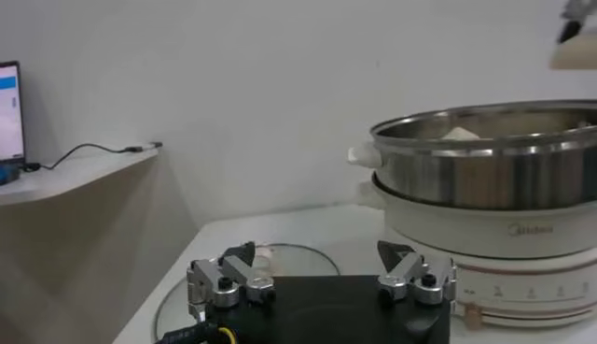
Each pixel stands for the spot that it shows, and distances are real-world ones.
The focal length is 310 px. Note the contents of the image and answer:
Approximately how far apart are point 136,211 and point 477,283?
0.781 meters

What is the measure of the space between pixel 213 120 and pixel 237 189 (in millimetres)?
180

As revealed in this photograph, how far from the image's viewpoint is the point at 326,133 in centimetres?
73.7

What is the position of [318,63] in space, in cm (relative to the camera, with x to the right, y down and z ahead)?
(3.9, -25.4, 69.7)

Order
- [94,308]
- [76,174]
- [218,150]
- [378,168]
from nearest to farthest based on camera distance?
[378,168] < [76,174] < [218,150] < [94,308]

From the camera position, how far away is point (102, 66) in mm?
715

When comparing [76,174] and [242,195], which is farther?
[242,195]

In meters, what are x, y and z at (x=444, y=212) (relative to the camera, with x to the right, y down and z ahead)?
(0.151, 0.040, 0.322)

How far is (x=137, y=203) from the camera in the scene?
2.602 feet

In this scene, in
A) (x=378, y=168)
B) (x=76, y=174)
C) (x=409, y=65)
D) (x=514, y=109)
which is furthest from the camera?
(x=409, y=65)

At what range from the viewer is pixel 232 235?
692 millimetres

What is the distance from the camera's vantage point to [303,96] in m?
0.717

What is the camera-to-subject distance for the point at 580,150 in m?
0.264

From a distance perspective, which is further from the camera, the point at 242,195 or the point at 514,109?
the point at 242,195

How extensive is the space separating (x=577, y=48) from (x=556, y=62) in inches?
1.06

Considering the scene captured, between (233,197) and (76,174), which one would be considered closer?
(76,174)

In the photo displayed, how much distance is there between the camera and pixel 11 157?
70.4 cm

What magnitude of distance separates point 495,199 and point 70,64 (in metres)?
0.893

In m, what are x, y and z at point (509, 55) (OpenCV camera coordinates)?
(0.466, -0.266, 0.677)

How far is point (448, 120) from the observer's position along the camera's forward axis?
52.4 centimetres

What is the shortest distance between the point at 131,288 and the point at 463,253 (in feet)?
2.856

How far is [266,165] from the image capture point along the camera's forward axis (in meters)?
0.762

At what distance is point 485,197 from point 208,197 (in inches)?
25.37
